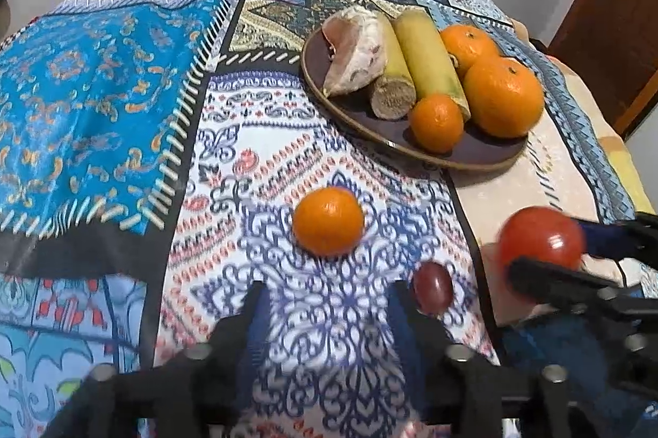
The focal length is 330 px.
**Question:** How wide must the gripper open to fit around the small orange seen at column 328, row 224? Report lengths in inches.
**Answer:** Best guess: 1.3 inches.

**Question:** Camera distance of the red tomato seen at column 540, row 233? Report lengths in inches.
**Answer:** I'd estimate 4.9 inches.

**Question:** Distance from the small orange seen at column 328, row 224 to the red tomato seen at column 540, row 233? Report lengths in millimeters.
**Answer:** Looks like 96 millimeters.

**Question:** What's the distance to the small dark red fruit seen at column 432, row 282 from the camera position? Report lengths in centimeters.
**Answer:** It's 15.2 centimeters away.

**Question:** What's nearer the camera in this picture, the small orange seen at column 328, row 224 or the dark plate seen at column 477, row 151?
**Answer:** The small orange, it seems.

